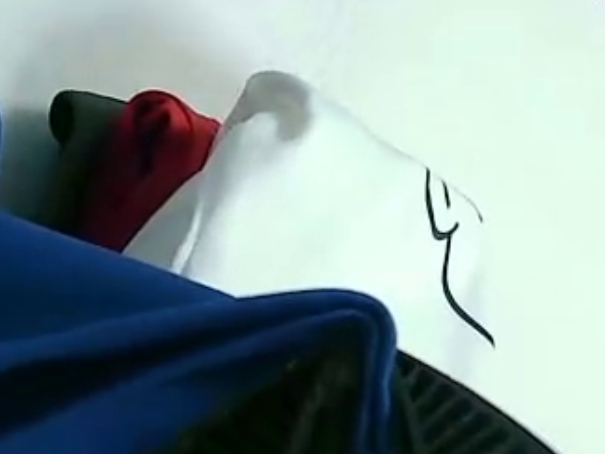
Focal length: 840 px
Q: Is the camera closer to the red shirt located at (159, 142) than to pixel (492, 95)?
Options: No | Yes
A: Yes
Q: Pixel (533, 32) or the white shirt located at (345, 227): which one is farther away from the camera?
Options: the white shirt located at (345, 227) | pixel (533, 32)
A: pixel (533, 32)
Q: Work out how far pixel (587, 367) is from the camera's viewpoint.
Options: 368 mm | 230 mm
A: 368 mm
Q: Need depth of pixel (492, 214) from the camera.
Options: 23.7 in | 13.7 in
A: 13.7 in
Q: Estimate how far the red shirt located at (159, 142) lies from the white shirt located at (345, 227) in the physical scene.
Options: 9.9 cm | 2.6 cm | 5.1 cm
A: 5.1 cm
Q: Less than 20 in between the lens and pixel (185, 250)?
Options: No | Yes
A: Yes
